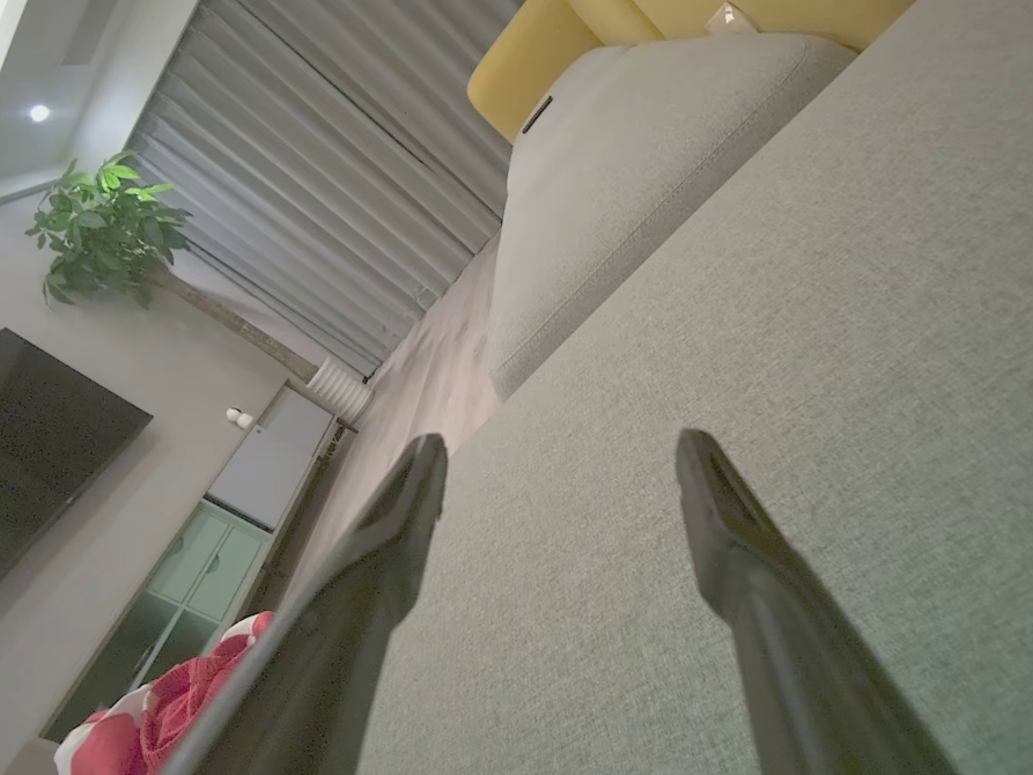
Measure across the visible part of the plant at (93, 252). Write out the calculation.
Real size: about 78.1 cm
Endpoints: (60, 301), (142, 183)
Size in pixels = sqrt((142 - 60)^2 + (301 - 183)^2) = 144 px
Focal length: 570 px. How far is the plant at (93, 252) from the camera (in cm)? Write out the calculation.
Depth = focal length * real size / size in pixels = 570 * 78.1 / 144 = 309.1 cm
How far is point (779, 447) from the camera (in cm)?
21.3
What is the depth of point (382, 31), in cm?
327.9
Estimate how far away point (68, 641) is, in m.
2.05
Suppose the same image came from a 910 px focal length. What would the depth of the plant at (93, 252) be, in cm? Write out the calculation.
Depth = focal length * real size / size in pixels = 910 * 78.1 / 144 = 493.5 cm
